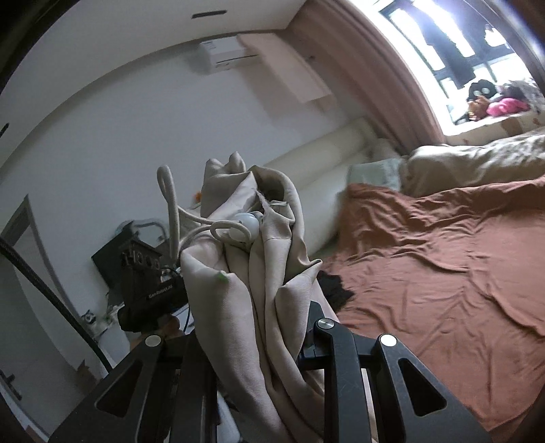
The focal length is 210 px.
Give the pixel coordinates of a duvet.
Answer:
(476, 160)

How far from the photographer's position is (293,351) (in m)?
0.074

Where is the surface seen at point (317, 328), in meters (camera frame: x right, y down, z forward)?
(0.019, 0.041, 0.079)

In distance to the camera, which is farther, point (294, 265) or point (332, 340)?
point (294, 265)

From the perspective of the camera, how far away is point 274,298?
0.086 metres

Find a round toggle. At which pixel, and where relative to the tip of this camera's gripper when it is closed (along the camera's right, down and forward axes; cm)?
[247, 223], offset (-1.3, -3.9, -2.5)

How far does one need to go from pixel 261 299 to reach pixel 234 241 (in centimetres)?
3.1

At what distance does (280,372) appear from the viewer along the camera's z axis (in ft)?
0.236

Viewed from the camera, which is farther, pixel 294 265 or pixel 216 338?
pixel 294 265

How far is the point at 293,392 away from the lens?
2.73 inches

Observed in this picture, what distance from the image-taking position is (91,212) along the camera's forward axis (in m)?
0.850

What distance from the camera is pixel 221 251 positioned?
0.331ft

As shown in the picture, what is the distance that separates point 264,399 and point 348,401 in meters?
0.034

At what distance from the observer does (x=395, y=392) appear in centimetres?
4.4

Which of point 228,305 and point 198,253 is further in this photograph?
point 198,253

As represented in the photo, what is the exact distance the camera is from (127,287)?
0.206 meters

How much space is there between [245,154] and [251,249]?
1.243 m

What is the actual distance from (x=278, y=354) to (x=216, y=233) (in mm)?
61

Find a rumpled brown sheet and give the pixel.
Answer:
(442, 266)

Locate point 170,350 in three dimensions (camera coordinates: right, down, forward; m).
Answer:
(-0.040, 0.048, 0.068)
